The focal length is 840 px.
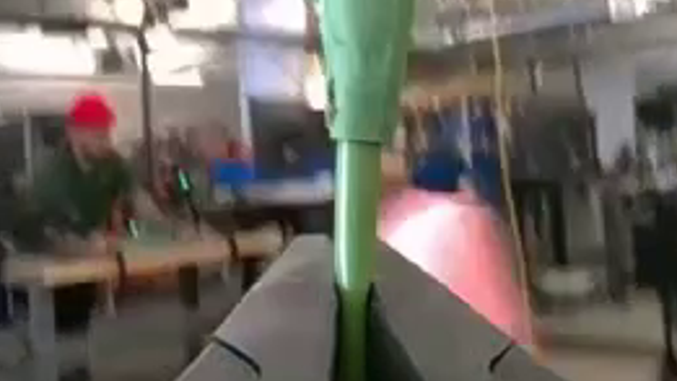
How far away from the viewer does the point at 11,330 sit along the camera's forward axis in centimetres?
365.3

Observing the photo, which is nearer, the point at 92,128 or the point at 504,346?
the point at 504,346

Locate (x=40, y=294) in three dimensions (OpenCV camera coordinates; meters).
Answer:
(-1.227, 0.425, 3.392)

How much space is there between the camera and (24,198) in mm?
3744

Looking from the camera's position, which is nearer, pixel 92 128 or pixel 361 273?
pixel 361 273

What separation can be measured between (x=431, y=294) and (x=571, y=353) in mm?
4756

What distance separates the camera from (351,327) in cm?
9.1

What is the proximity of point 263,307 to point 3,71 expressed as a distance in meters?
5.198

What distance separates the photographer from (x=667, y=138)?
17.461 feet

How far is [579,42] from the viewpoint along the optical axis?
17.910 feet

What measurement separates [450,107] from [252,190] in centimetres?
175.1

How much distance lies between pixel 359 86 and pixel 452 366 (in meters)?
0.033

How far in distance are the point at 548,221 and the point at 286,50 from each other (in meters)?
2.027

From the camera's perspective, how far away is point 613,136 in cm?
541.1

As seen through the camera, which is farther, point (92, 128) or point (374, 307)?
point (92, 128)

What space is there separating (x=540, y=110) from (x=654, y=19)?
34.70 inches

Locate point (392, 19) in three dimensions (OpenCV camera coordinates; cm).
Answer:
(0.6, -1.8, 9.0)

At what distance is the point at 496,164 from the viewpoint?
558.5 centimetres

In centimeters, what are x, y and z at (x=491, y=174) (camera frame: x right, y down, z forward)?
(98.4, -11.0, 558.8)

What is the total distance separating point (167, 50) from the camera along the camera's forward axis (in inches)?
197.36

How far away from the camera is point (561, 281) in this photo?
5.576 metres
